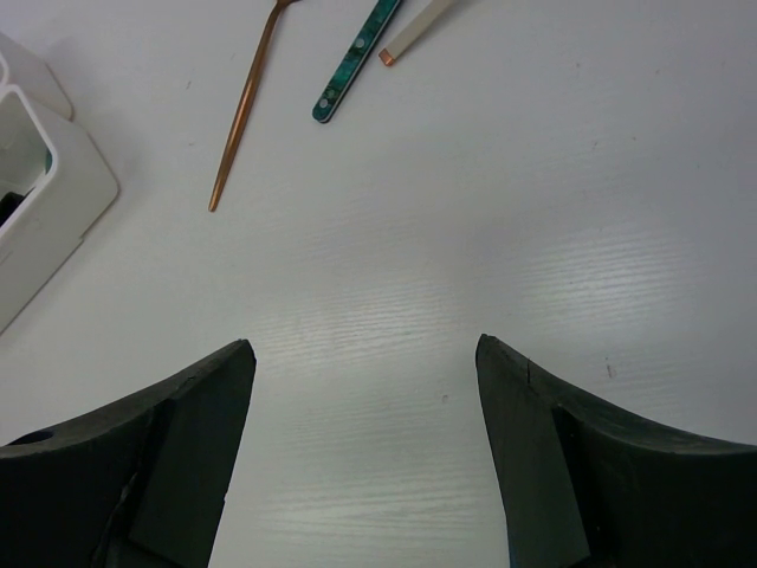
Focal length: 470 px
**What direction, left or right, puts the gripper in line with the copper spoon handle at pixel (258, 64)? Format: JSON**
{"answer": "left"}

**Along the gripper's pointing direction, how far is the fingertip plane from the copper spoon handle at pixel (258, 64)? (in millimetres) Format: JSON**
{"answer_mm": 262}

